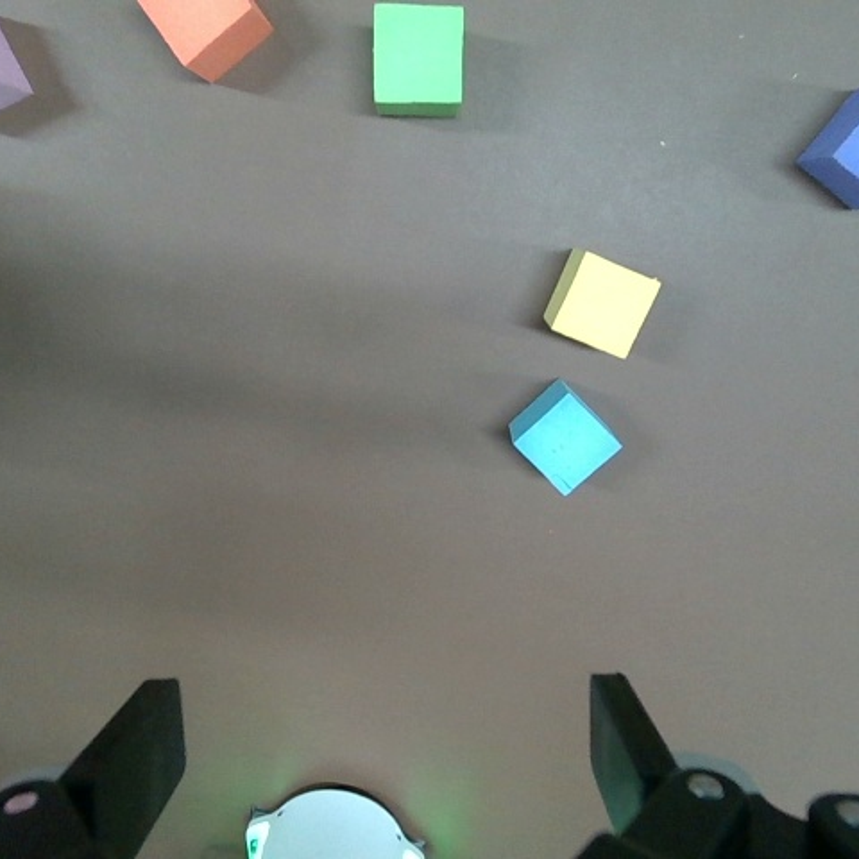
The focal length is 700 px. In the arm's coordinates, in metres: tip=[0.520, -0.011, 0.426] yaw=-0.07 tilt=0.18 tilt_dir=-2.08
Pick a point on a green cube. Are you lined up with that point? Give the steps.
Green cube: at (419, 40)
Spot straight below the gripper: (454, 360)
Offset right in the image ~ -0.019 m
Offset up in the image ~ 0.226 m
Image right, in the arm's axes = (cos(yaw), sin(yaw)) = (cos(-0.07), sin(-0.07)) = (0.998, -0.070)
Image up, in the arm's axes = (-sin(yaw), cos(yaw)) = (0.070, 0.998)
Move = offset right * image right + offset up * image up = -0.019 * (0.998, -0.070) + 0.226 * (0.070, 0.998) = (-0.003, 0.227) m
Goal = tip + move = (0.520, -0.011) + (-0.003, 0.227) = (0.517, 0.216) m
Length of the move = sqrt((-0.003)**2 + 0.227**2) = 0.227 m
Lined up (within 0.02 m)? 0.227 >= 0.02, so no
